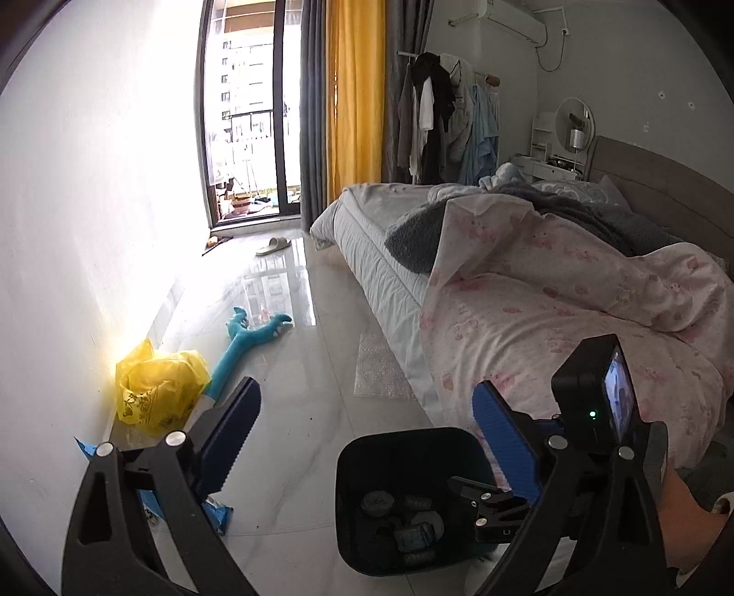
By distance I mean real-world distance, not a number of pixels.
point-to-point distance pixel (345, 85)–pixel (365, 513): 2.2 m
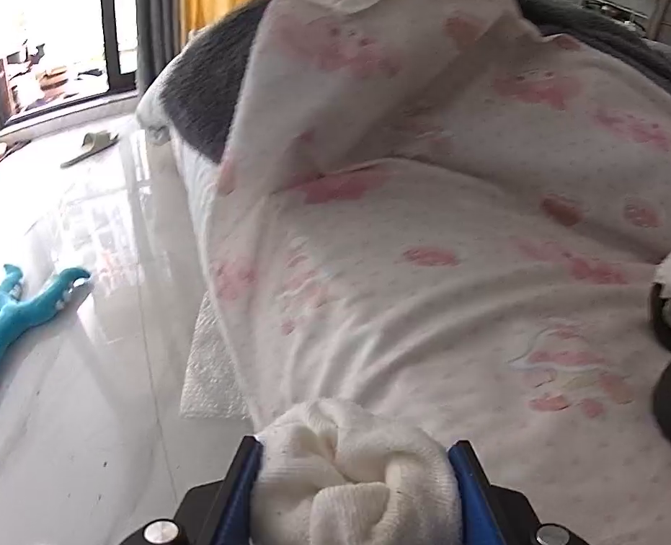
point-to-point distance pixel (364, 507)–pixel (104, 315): 0.8 m
